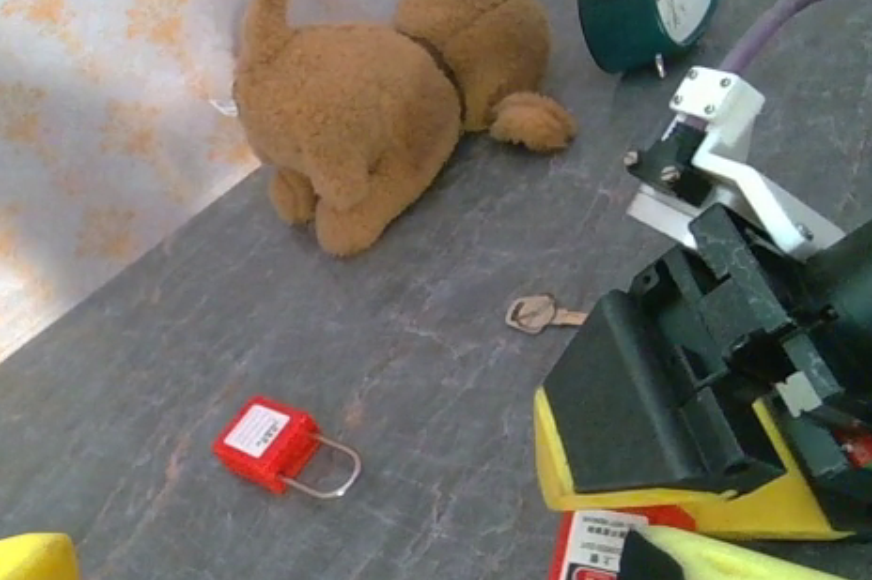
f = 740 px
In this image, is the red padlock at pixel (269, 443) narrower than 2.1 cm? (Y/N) N
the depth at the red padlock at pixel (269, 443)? 36.8 cm
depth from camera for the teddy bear 44.8 cm
